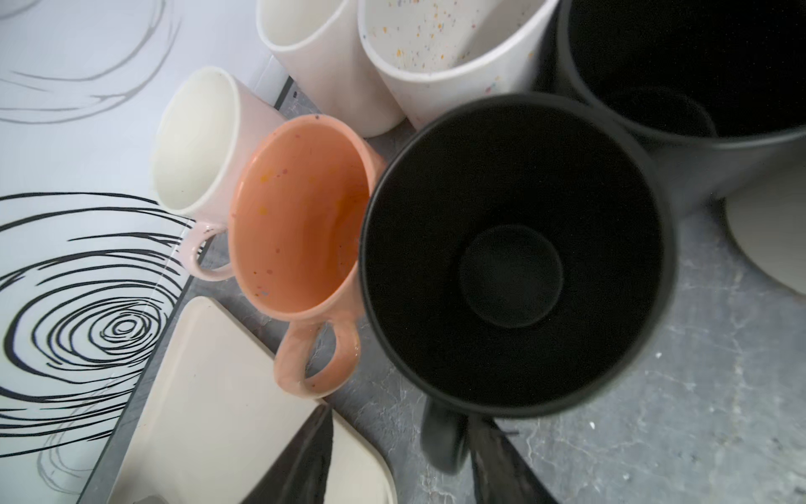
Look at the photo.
**Question:** Would the claim 'the orange mug seen at [306, 184] sits to the left of the black mug seen at [519, 253] from the camera's view' be a mistake?
**Answer:** no

**Question:** Imagine looking back at the camera from the far side of the scene. Would the black mug seen at [519, 253] be on your right or left compared to the orange mug seen at [306, 184]?
**Answer:** left

